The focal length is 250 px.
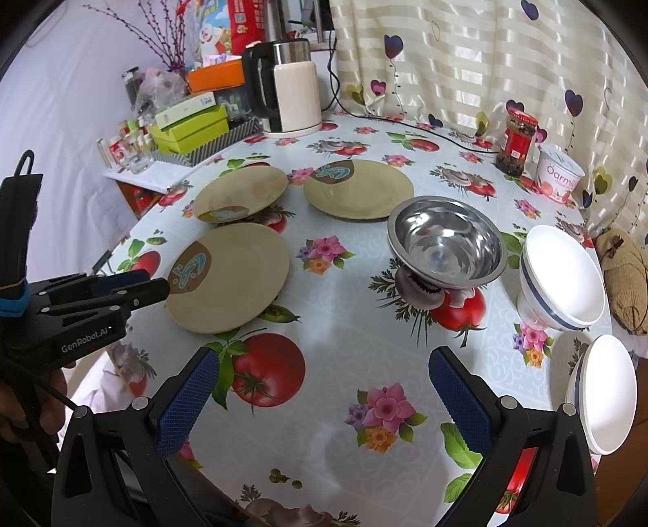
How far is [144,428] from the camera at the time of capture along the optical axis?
0.048m

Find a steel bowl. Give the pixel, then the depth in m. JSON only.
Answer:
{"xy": [446, 243], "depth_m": 0.266}

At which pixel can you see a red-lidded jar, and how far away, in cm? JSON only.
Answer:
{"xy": [517, 141], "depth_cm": 32.6}

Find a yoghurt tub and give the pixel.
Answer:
(560, 178)

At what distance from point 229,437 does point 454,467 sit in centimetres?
17.8

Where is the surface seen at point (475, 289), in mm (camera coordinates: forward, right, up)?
(226, 157, -25)

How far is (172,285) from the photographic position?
0.817ft

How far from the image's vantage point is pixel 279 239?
0.903 ft

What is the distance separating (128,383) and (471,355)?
34.0cm

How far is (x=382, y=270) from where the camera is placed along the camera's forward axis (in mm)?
252

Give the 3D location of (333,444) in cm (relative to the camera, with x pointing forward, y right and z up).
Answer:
(15.1, 0.7, -13.3)

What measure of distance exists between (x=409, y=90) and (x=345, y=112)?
0.212 m

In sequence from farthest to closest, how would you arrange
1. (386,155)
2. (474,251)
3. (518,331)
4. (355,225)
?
(386,155)
(355,225)
(474,251)
(518,331)

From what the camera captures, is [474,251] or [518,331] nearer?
[518,331]

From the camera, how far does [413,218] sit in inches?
10.33

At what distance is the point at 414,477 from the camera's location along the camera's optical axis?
12.5 cm

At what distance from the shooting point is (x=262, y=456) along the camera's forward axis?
0.145 meters

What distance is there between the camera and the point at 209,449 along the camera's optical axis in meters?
0.147

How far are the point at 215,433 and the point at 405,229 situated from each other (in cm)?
26.8

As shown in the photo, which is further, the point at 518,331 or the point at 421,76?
the point at 421,76
